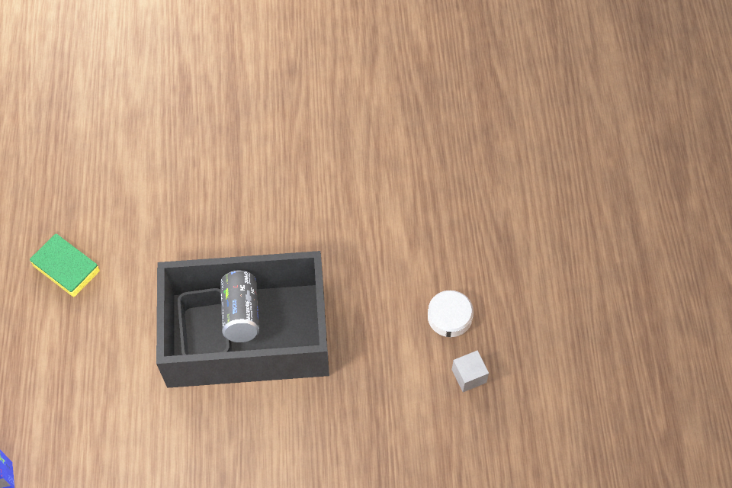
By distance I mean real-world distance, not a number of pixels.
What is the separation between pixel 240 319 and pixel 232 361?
0.075 metres

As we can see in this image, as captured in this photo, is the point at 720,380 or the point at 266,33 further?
the point at 266,33

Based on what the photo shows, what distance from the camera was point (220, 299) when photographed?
2.140 m

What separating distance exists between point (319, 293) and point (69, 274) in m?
0.500

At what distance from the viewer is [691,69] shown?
242.3 centimetres

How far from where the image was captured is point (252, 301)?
2.046m

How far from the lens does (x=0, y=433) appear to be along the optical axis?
80.81 inches

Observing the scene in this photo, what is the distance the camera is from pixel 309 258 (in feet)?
6.831

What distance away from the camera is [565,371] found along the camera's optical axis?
6.902ft

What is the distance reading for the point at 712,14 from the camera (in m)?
2.491

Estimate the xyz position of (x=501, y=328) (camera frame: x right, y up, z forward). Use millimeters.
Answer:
(256, -159, 2145)

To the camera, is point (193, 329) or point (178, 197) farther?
point (178, 197)

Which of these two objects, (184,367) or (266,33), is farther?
(266,33)

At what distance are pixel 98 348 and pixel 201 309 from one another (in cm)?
20.5

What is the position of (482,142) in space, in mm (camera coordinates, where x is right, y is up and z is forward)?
(240, 208, 2338)

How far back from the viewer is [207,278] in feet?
6.971

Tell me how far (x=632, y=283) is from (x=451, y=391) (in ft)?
1.379
